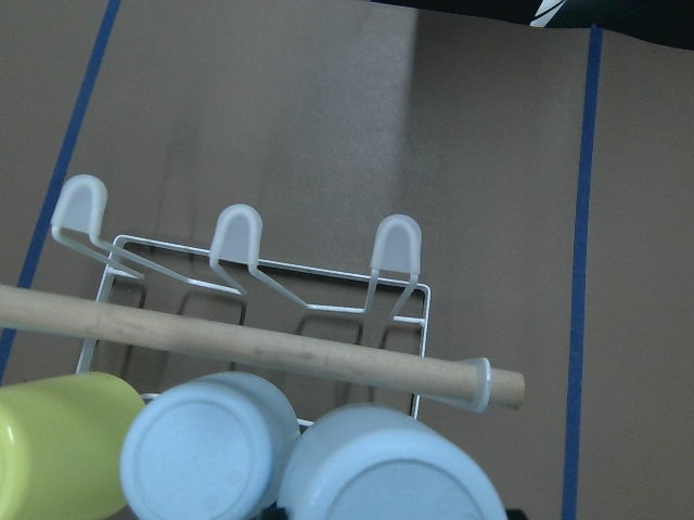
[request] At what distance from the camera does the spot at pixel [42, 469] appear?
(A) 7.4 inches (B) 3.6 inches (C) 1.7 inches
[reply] (A)
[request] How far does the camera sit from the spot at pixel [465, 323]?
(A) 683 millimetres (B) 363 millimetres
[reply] (B)
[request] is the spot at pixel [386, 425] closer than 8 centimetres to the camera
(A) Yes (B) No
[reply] (B)
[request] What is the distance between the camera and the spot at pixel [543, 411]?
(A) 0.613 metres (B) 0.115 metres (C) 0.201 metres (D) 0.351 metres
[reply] (D)
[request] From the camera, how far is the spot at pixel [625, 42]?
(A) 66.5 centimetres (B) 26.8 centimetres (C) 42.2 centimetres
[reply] (C)
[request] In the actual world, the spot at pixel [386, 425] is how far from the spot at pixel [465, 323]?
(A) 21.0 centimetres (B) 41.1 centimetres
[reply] (A)
